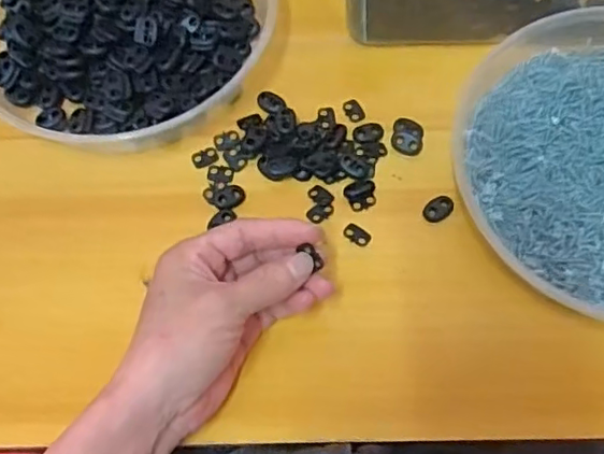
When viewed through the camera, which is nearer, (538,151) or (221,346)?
(221,346)

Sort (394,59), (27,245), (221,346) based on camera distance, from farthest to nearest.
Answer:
1. (394,59)
2. (27,245)
3. (221,346)

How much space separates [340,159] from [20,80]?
0.241 metres

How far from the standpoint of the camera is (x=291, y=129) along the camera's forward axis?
451 millimetres

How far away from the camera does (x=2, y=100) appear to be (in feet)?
1.548

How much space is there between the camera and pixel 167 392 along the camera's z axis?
1.046ft

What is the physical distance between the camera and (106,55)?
1.544 ft

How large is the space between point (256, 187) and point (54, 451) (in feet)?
0.705

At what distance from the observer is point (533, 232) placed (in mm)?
411

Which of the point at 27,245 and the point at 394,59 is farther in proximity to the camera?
the point at 394,59

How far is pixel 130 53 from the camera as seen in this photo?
1.539ft

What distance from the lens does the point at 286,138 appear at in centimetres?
44.6

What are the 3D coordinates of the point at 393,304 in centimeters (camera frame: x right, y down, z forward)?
(6.0, 5.1, 40.4)

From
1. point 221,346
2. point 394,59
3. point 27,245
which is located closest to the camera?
point 221,346

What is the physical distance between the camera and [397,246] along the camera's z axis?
423 millimetres

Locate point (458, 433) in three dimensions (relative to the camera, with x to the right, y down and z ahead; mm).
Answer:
(97, 128, 376)

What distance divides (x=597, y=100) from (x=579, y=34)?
5.0 centimetres

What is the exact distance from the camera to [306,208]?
0.435 metres

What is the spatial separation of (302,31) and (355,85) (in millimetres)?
64

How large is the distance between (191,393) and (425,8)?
0.317m

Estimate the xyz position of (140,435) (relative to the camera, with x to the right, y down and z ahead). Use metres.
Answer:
(-0.085, 0.109, 0.317)

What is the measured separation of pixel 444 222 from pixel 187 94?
0.667 feet
